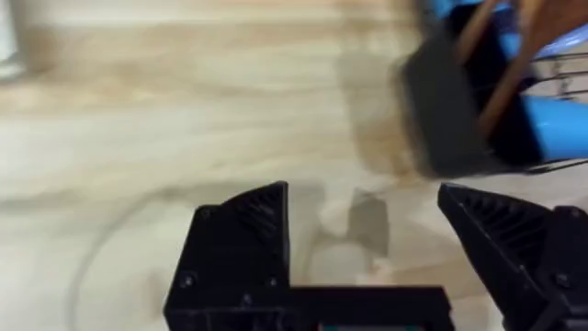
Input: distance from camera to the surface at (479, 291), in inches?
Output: The depth is 15.4 inches.
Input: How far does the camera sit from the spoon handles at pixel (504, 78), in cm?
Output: Depth: 29.8 centimeters.
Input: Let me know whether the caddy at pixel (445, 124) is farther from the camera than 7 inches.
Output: yes
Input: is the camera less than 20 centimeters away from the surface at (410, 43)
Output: no
